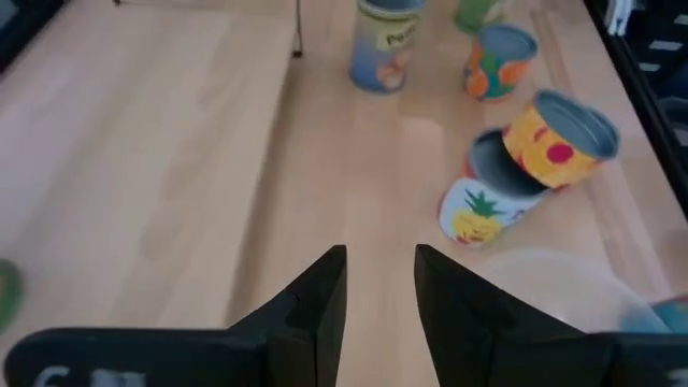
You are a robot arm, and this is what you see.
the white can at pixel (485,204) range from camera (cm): 24.7
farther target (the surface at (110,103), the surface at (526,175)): surface at (110,103)
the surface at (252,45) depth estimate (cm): 34.8
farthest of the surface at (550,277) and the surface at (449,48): surface at (449,48)
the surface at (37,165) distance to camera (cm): 26.4
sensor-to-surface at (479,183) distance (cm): 23.8
